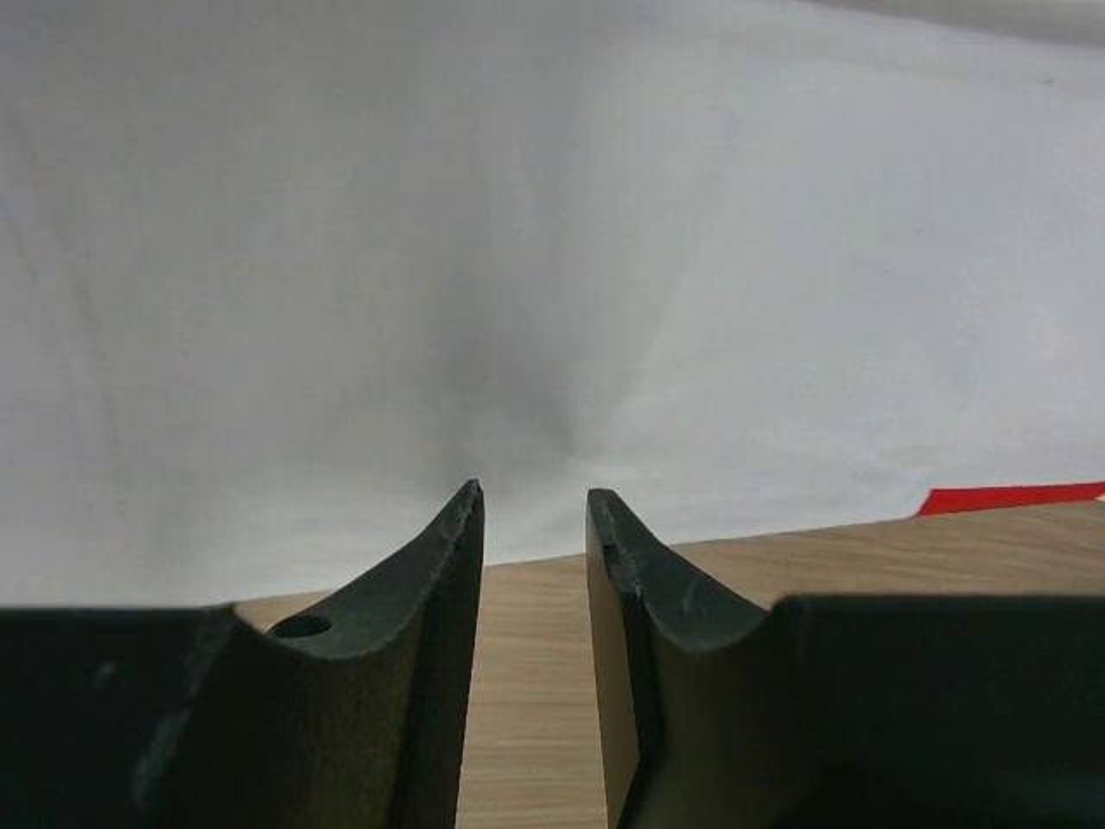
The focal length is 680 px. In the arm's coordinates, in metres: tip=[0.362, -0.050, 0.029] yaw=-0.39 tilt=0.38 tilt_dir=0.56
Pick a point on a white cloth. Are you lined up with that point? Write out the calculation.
White cloth: pixel (518, 259)
Where the gripper would land: (524, 459)
Error right in the picture ~ 0.000 m
Error up in the picture ~ 0.050 m
Picture right, in the arm's axes = (cos(yaw), sin(yaw)) = (cos(-0.39), sin(-0.39)) = (0.925, -0.380)
Picture up, in the arm's axes = (-sin(yaw), cos(yaw)) = (0.380, 0.925)
Move = error right * picture right + error up * picture up = 0.000 * (0.925, -0.380) + 0.050 * (0.380, 0.925) = (0.019, 0.046) m
Target = tip + move = (0.362, -0.050) + (0.019, 0.046) = (0.381, -0.004) m
Length of the move = sqrt(0.019**2 + 0.046**2) = 0.050 m
Lined up (within 0.02 m)? 0.050 >= 0.02, so no
